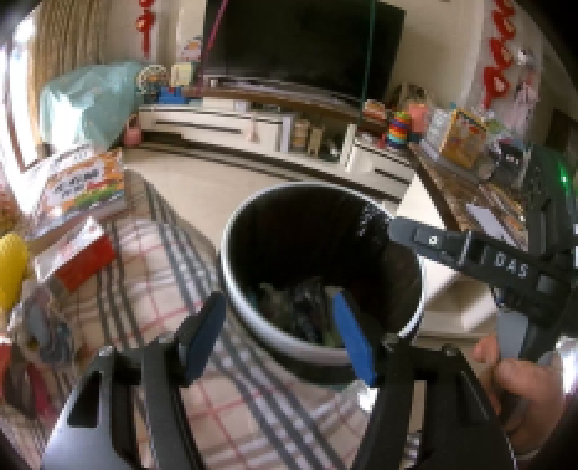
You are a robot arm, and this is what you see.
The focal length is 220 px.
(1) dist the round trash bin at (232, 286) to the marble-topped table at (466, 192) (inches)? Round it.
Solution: 30 inches.
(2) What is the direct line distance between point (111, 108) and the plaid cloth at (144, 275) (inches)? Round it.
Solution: 67 inches.
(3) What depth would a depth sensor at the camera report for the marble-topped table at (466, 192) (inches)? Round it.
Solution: 21 inches.
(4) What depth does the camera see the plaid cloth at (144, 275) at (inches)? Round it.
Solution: 6 inches.
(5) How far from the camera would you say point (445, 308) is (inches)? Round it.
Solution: 24 inches.
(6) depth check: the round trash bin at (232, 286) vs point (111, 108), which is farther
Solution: Point (111, 108).
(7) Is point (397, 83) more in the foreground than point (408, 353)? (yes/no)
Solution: No.
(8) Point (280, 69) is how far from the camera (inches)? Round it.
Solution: 42 inches.
